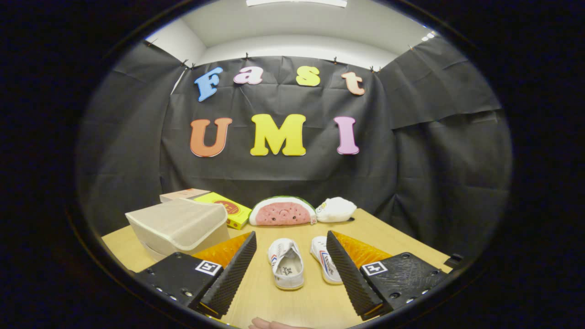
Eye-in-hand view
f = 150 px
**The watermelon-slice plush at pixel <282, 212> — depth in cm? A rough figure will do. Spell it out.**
fifty-eight centimetres

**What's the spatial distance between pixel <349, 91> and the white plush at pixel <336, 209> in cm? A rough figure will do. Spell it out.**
one hundred four centimetres

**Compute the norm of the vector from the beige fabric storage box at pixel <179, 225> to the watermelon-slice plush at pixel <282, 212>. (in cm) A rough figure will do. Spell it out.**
forty-two centimetres

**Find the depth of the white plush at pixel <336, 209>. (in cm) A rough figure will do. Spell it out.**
sixty centimetres

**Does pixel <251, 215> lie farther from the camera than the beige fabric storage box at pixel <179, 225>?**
yes

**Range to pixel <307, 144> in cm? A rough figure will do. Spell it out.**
ninety-five centimetres

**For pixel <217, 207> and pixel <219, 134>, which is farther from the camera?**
pixel <219, 134>

